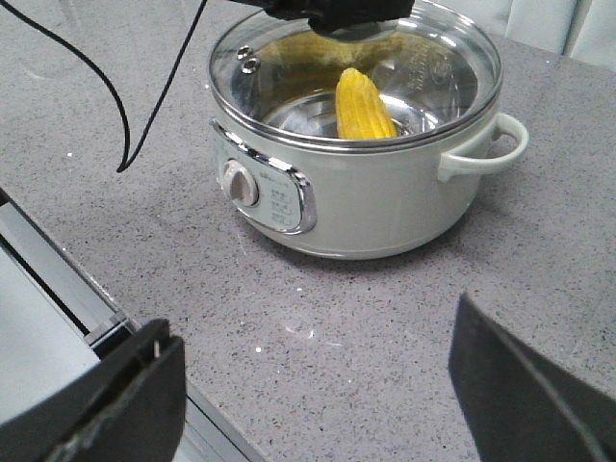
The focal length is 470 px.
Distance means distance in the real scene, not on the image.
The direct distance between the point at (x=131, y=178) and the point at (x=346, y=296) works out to 27.3 centimeters.
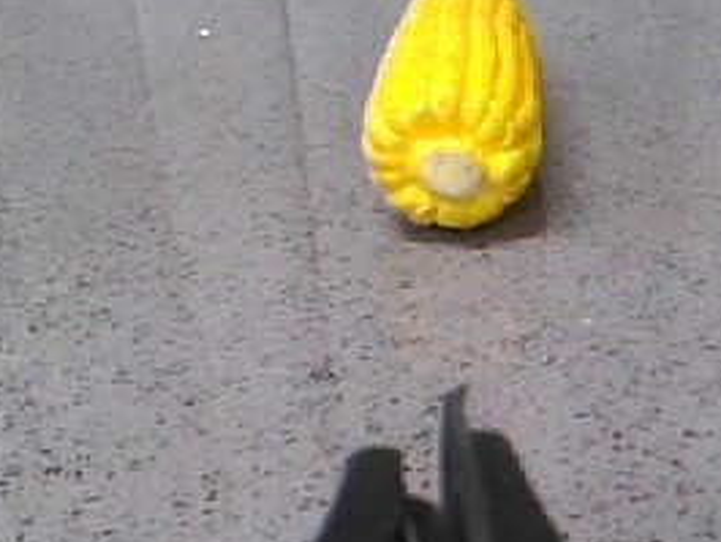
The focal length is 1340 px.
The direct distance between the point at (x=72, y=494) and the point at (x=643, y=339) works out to 13.6 centimeters.
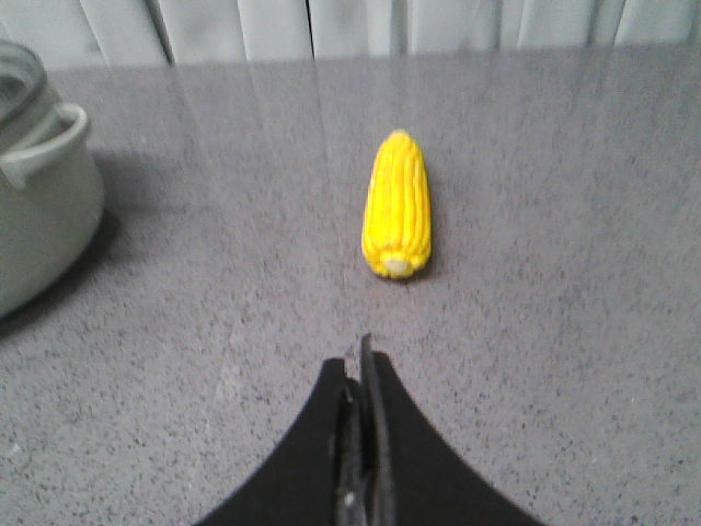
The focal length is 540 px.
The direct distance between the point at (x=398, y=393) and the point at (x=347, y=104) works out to 55.7 centimeters.
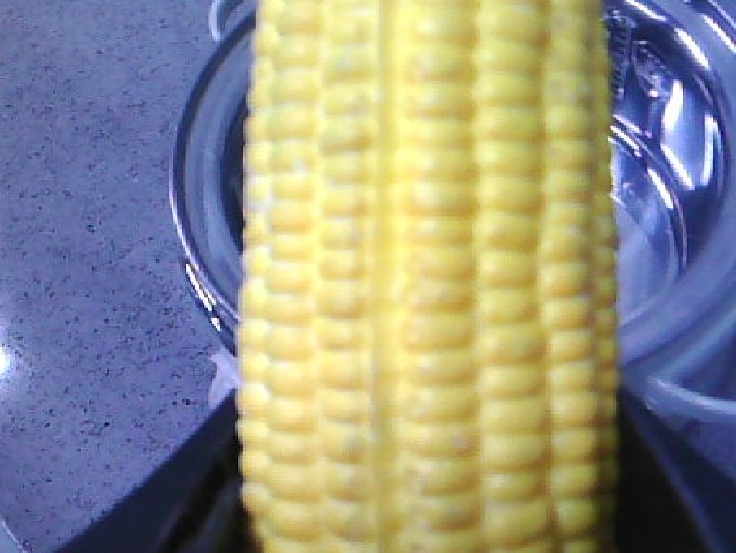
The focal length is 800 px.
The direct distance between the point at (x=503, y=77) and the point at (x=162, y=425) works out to 36.7 centimeters.
